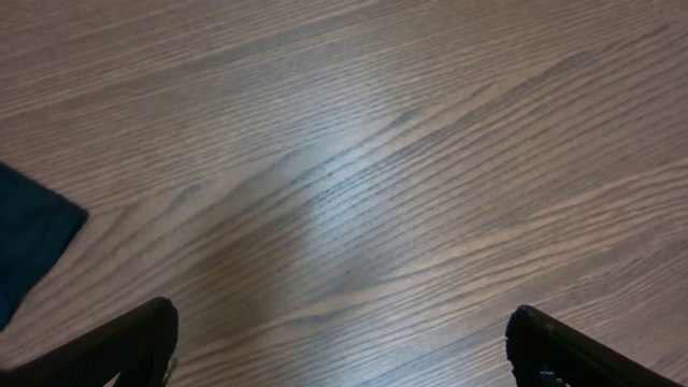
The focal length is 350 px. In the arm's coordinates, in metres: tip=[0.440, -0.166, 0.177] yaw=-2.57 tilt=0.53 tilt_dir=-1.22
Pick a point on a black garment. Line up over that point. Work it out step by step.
Black garment: at (41, 219)
Going straight down, the gripper lands at: (314, 251)
Offset right in the image ≈ -0.196 m
Offset up in the image ≈ 0.024 m
Image right, in the arm's axes = (cos(yaw), sin(yaw)) = (cos(-2.57), sin(-2.57)) = (-0.841, -0.541)
Image up, in the arm's axes = (-sin(yaw), cos(yaw)) = (0.541, -0.841)
Move = offset right · image right + offset up · image up = -0.196 · (-0.841, -0.541) + 0.024 · (0.541, -0.841) = (0.178, 0.086) m
Goal = tip + move = (0.440, -0.166) + (0.178, 0.086) = (0.618, -0.080) m
Length of the move = √(0.178² + 0.086²) = 0.198 m
Already lined up (within 0.02 m)? 0.198 ≥ 0.02, so no
